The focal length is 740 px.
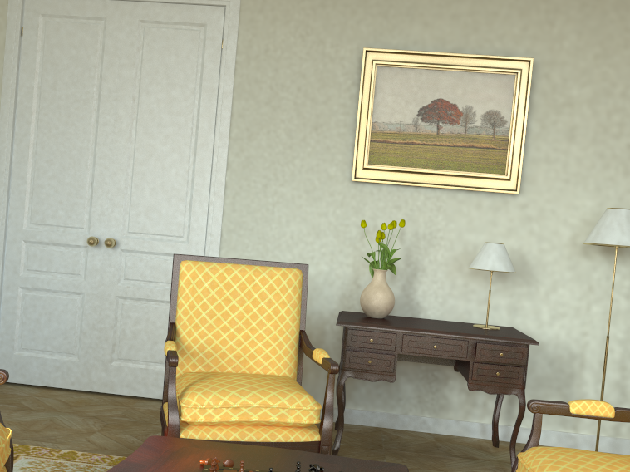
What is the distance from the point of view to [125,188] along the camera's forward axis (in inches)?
198

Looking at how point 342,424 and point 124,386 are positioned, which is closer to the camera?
point 342,424

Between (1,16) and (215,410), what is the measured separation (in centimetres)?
357

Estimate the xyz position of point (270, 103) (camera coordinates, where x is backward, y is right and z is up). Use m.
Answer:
(-4.97, -0.30, 0.89)

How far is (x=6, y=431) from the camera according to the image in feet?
7.44

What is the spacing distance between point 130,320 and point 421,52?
2.65 m

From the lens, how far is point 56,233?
5058mm

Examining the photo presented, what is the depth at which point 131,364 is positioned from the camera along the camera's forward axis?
5029 millimetres

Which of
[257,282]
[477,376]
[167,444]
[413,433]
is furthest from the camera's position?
[413,433]

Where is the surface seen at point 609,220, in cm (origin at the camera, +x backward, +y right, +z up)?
(-445, 174, 9)

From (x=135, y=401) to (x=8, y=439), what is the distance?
2.78m

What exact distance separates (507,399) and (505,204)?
4.20 ft

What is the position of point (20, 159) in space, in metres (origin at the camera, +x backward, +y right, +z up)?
(-5.07, -2.05, 0.54)

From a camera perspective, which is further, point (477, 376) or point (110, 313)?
point (110, 313)

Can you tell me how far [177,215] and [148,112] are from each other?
73 cm

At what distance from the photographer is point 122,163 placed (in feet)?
16.5

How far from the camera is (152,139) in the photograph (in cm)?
503

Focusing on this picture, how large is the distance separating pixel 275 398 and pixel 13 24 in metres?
3.52

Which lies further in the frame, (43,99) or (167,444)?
(43,99)

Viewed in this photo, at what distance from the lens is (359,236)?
4929 millimetres

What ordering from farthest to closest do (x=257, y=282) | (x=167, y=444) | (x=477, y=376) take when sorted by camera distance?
1. (x=477, y=376)
2. (x=257, y=282)
3. (x=167, y=444)

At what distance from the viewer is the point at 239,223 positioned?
497cm

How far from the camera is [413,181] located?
4890 mm
